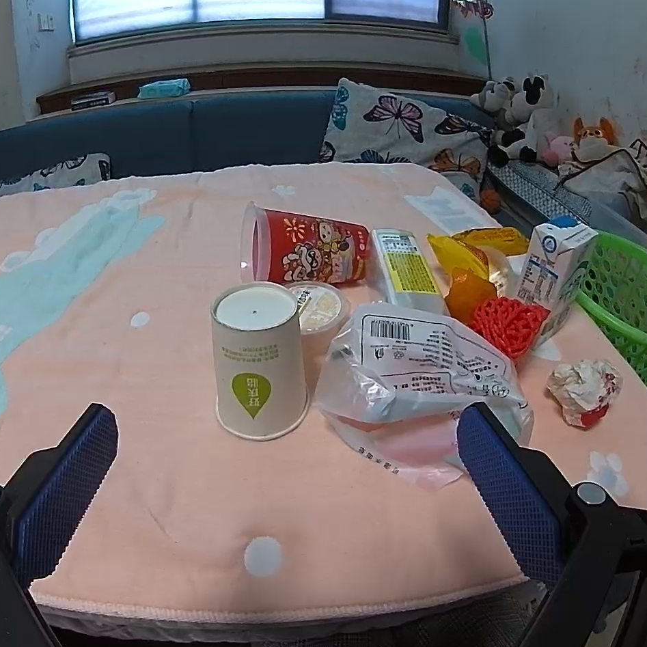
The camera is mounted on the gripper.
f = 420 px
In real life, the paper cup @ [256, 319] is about 10.3 cm long.
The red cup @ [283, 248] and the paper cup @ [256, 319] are 12.9 cm apart.
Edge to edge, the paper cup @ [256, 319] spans 5.4 cm.
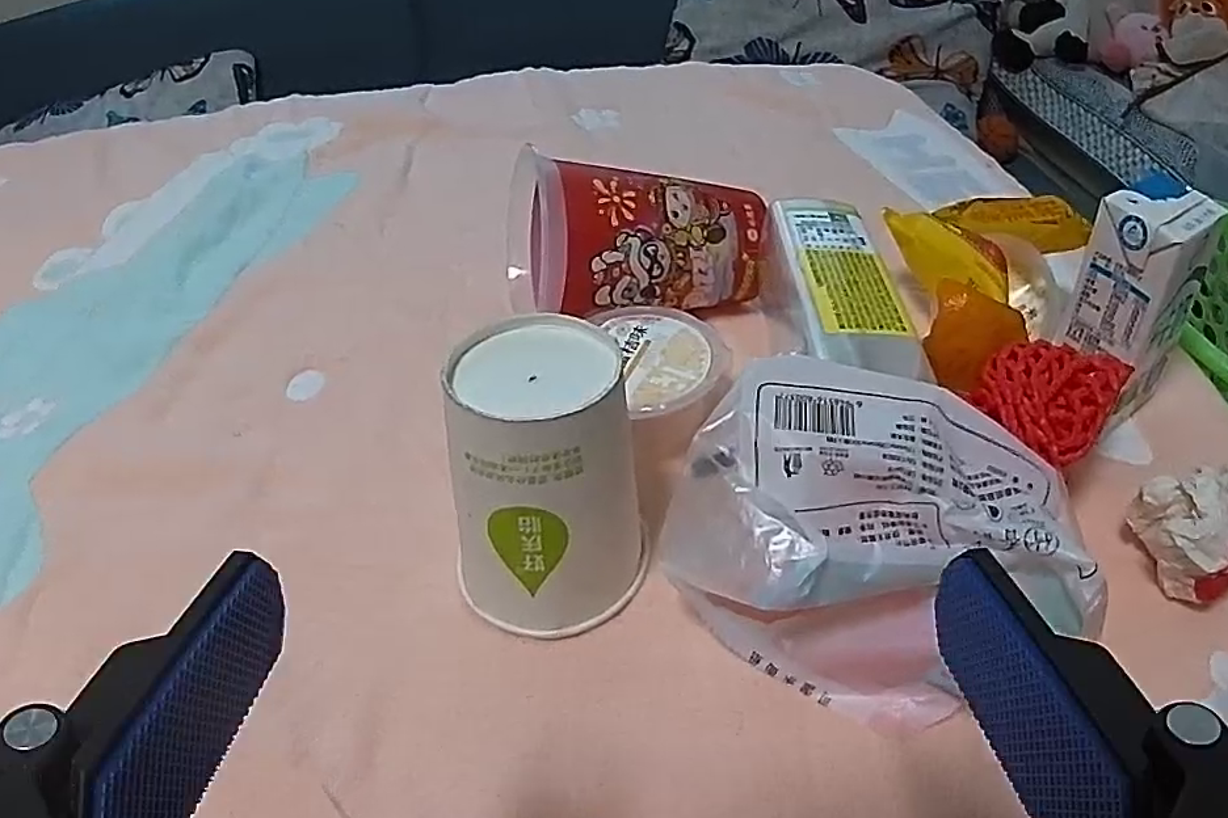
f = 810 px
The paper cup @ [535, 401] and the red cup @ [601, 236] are 13.4 cm apart.
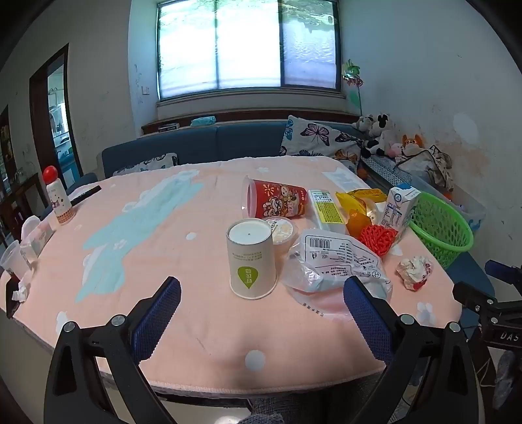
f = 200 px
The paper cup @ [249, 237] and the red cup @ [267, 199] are 13.1 cm apart.
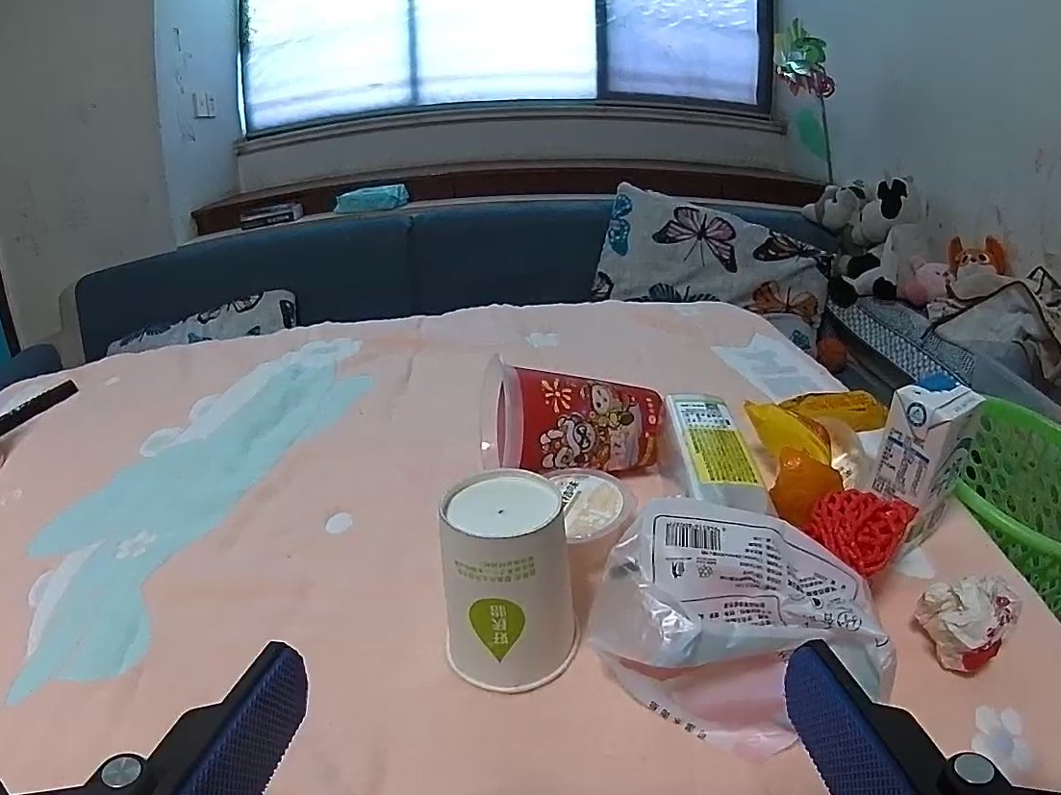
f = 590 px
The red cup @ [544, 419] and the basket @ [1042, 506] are 56.6 cm apart.
